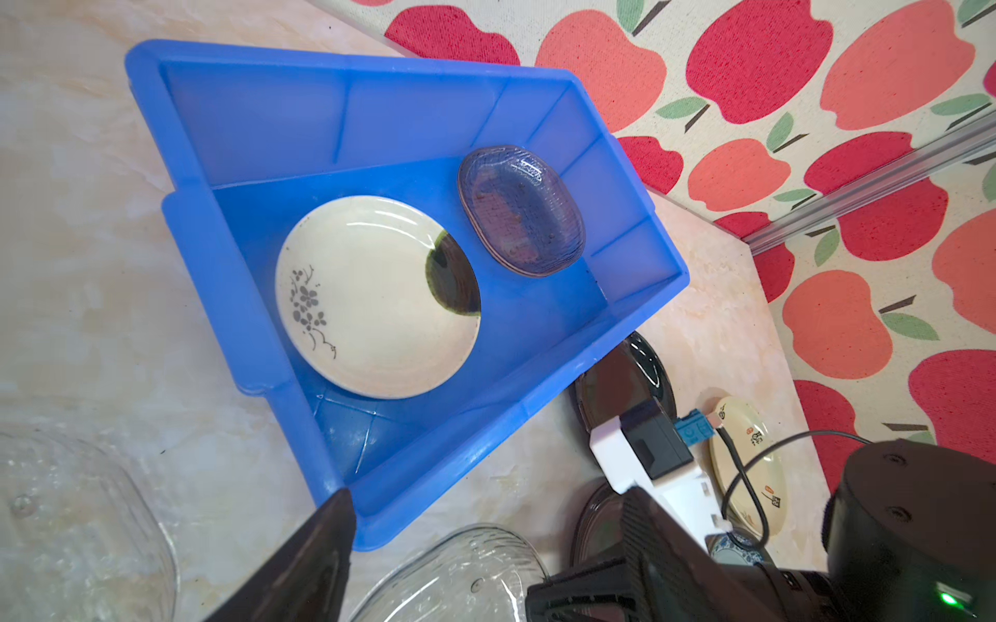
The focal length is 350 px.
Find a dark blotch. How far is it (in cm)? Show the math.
Position in the image: (453, 276)
Opposite edges: (435, 247), (469, 314)
Apparent size = √((469 - 435)² + (314 - 247)²) = 75 px
True size ≈ 6.3 cm
Distance from the camera = focal length × true size / apparent size = 350 × 6.3 / 75 = 29.4 cm
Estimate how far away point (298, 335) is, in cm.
21.9
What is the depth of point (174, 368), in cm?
20.5
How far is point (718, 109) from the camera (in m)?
0.512
